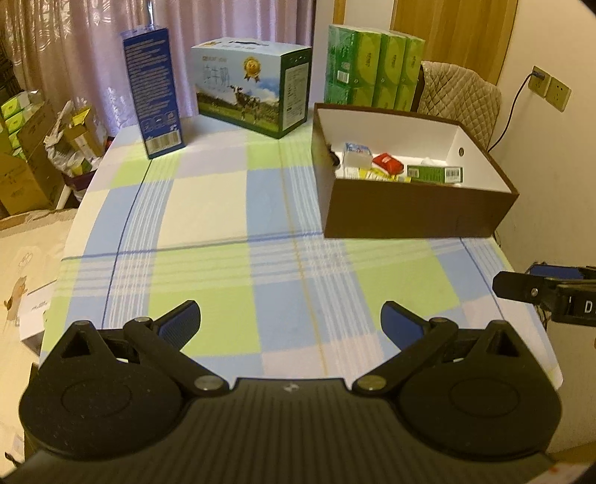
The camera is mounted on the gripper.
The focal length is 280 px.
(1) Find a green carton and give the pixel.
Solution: <434, 174>
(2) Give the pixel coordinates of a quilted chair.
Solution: <460, 99>
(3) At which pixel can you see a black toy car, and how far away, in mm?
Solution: I don't see the black toy car anywhere in the frame.
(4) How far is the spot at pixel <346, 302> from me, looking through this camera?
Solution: ~360 millimeters
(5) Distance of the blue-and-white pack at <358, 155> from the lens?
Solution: ~498 millimeters
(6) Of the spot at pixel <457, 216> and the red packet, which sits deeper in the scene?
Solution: the red packet
